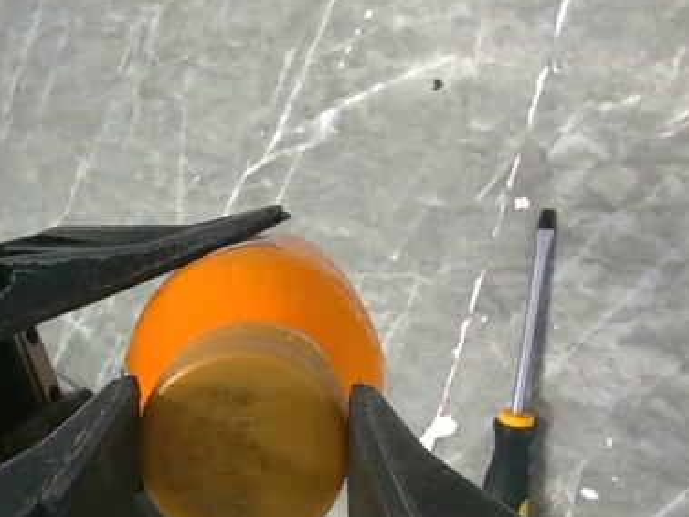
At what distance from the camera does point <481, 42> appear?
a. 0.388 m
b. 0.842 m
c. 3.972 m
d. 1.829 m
a

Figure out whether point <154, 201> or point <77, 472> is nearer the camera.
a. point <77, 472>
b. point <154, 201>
a

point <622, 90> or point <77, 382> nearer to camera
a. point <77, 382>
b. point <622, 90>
b

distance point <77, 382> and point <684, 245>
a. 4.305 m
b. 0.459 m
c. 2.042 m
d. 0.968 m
b

